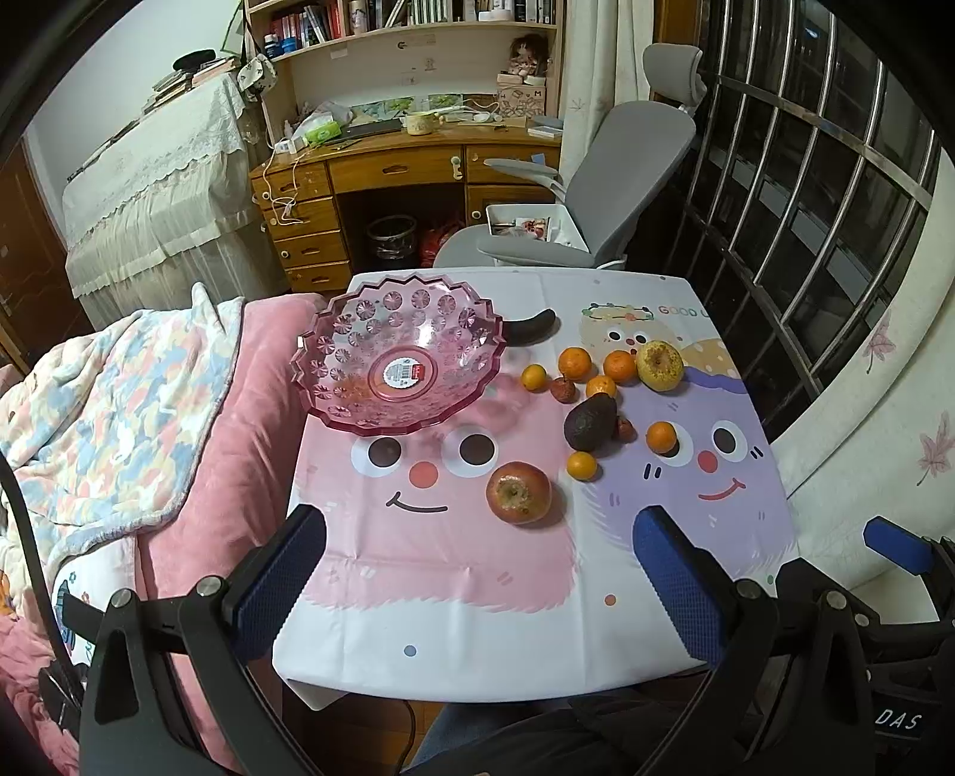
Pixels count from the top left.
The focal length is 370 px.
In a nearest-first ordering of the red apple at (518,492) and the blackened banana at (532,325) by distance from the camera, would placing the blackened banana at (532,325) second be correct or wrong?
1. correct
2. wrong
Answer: 1
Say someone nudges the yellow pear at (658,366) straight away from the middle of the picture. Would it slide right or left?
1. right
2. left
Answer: 1
